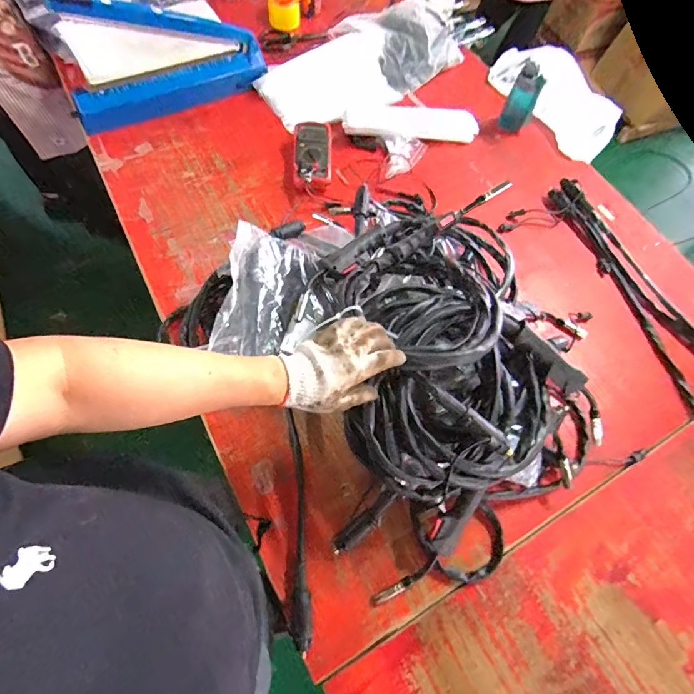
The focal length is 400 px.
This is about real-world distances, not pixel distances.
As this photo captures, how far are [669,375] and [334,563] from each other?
0.83 m

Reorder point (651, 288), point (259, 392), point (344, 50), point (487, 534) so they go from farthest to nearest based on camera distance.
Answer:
point (344, 50), point (651, 288), point (487, 534), point (259, 392)

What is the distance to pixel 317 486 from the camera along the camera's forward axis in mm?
744

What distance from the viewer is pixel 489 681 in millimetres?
628

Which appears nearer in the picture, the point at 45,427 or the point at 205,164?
the point at 45,427

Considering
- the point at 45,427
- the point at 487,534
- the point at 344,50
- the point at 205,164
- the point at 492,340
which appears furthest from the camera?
the point at 344,50

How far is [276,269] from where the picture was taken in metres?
0.75

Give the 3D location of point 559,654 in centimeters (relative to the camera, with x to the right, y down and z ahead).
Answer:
(34.3, 49.5, 64.5)

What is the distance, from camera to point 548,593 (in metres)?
0.68

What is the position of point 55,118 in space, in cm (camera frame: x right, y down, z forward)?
(-90.3, -70.9, 124.1)

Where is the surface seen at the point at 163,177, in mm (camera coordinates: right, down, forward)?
(-468, -433, 1020)

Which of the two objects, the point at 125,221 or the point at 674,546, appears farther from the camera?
the point at 125,221

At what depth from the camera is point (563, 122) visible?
1215mm

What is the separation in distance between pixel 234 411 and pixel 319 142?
716mm

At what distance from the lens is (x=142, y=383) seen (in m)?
0.38

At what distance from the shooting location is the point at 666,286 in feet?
3.31

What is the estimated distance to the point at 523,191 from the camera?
104.8cm

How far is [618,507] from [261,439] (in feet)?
2.28

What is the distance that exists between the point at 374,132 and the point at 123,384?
98.4 centimetres

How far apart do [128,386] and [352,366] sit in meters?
0.25

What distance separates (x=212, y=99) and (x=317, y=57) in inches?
13.01

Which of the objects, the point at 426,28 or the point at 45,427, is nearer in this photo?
the point at 45,427

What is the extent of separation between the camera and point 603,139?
3.918 ft
